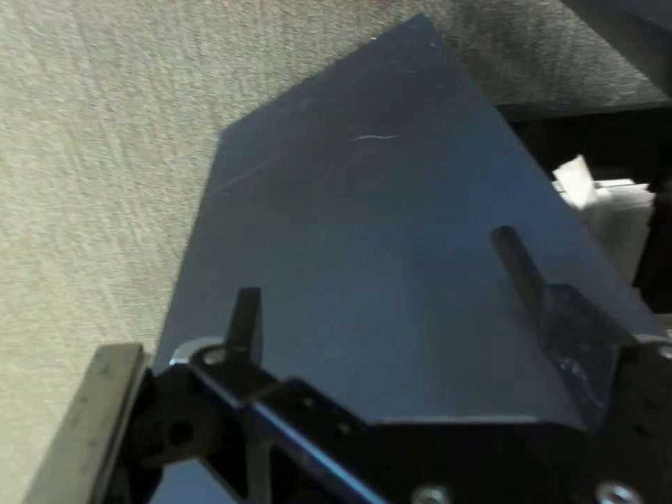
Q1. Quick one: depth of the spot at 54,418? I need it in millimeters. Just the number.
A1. 1317

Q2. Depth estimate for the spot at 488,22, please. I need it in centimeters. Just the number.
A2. 77.7

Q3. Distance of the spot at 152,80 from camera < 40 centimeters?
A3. no

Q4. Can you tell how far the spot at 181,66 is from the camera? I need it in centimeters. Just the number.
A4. 80.1

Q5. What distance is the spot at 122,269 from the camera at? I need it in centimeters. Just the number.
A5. 103.5

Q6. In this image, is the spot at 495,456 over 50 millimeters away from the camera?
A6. yes

